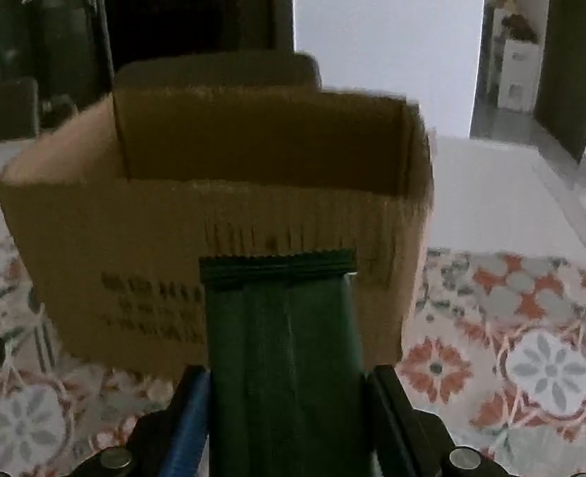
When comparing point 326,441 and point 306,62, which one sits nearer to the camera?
point 326,441

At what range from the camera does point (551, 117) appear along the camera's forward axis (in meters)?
2.751

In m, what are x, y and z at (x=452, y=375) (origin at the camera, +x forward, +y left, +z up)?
(0.270, -0.109, -0.092)

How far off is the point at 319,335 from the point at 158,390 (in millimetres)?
191

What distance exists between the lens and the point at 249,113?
0.300 m

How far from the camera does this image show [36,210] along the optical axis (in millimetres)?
201

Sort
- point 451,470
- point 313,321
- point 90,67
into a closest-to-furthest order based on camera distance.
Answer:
point 451,470, point 313,321, point 90,67

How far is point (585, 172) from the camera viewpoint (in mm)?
2238

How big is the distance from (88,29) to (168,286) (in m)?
1.634

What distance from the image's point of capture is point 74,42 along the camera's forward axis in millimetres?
1447

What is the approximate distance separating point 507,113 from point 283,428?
360.5 cm

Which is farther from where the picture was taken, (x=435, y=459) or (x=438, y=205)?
(x=438, y=205)

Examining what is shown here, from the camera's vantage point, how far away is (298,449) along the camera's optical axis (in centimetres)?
9.9

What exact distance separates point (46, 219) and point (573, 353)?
1.202 feet

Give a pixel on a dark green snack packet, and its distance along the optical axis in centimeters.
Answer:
(293, 401), 10.7 centimeters

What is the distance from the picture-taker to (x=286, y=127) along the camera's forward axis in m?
0.301

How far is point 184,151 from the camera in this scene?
326 mm

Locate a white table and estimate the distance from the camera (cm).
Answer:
(492,168), 53.0 cm

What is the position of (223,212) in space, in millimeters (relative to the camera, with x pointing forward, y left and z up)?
(178, 29, 11)
